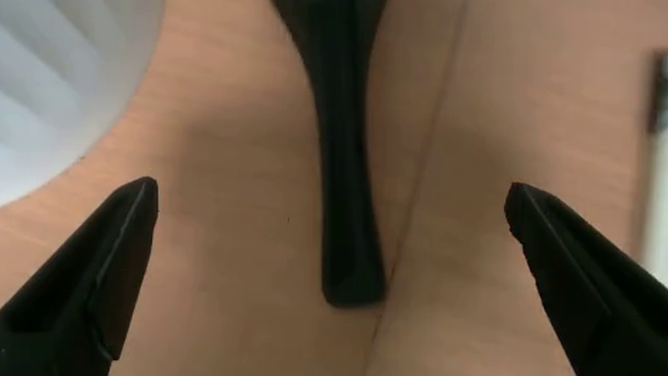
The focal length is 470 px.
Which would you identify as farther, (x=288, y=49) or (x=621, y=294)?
(x=288, y=49)

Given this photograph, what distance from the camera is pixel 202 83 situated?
0.569 feet

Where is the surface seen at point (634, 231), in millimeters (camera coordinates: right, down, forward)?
(102, 15, 165)

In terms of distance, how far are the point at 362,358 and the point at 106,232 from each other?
0.092 metres

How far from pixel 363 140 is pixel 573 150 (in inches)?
2.84

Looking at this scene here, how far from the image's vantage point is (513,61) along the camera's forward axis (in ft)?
0.580

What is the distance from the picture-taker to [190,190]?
16.3 centimetres

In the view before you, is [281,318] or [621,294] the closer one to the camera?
[621,294]

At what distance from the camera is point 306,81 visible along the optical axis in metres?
0.175

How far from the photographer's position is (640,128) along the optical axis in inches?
6.72

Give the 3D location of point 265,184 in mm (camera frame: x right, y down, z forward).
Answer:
(-25, -1, 164)

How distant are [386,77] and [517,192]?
0.227 ft

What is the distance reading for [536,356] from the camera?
0.496 ft

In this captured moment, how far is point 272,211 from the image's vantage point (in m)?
0.162

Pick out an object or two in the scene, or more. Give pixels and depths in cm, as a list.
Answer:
- black utensil (339, 136): 16.2 cm

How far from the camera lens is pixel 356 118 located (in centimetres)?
16.4

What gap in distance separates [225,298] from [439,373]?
2.91 inches

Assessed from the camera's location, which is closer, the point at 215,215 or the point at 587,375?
the point at 587,375
